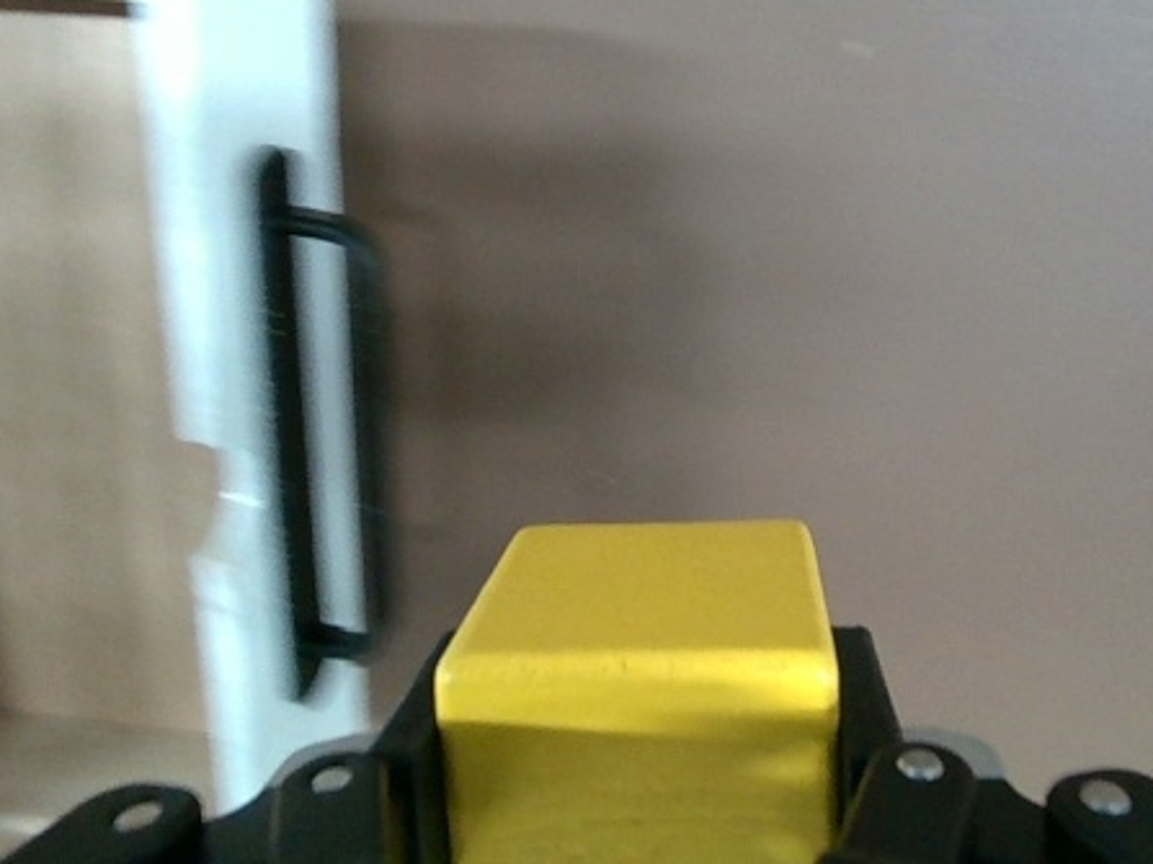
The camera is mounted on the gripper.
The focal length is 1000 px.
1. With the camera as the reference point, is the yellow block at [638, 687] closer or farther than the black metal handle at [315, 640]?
closer
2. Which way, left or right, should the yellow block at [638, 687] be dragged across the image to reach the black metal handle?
left
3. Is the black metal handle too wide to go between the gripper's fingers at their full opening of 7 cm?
No
